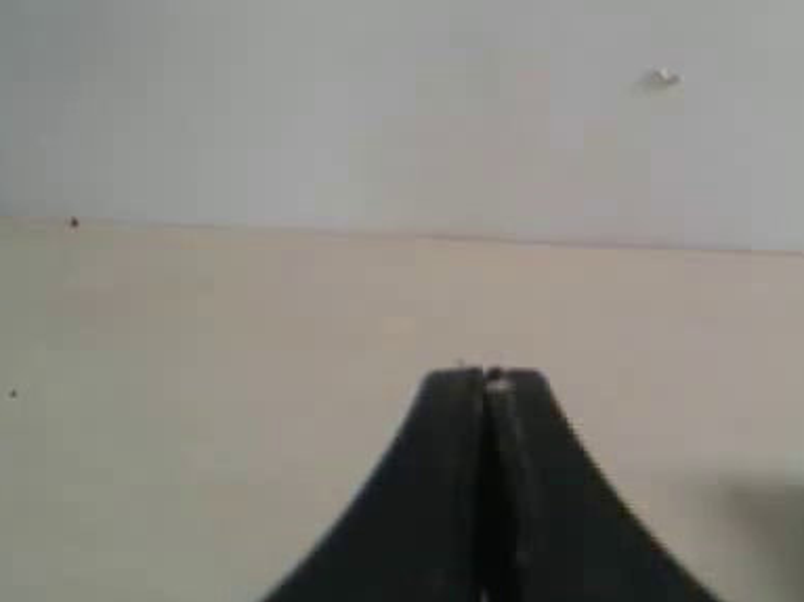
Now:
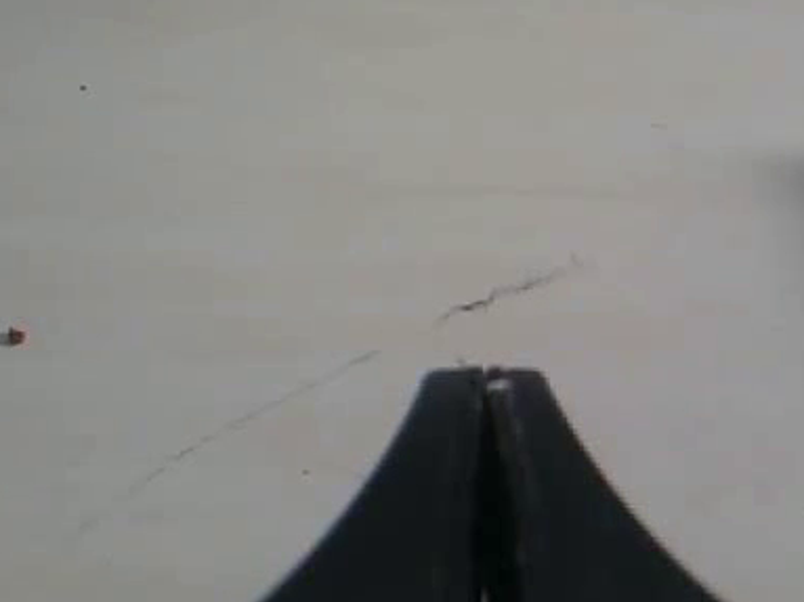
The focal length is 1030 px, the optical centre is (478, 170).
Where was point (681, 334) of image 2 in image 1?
out of view
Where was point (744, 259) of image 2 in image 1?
hidden
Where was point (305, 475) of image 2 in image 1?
out of view
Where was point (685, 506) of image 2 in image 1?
out of view
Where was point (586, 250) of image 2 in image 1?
hidden
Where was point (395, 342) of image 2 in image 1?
out of view
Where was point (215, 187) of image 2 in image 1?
[138, 503]
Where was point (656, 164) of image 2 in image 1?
hidden
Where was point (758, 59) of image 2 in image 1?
[676, 372]
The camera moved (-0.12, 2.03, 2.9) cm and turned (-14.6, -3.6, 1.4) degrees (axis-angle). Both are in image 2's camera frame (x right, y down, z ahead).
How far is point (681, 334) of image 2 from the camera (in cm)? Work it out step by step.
Match in image 1: out of view, so can't triangulate
Estimated depth ~ 37.2 cm
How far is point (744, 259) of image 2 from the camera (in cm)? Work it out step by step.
Match in image 1: hidden, so can't triangulate
Estimated depth ~ 40.6 cm
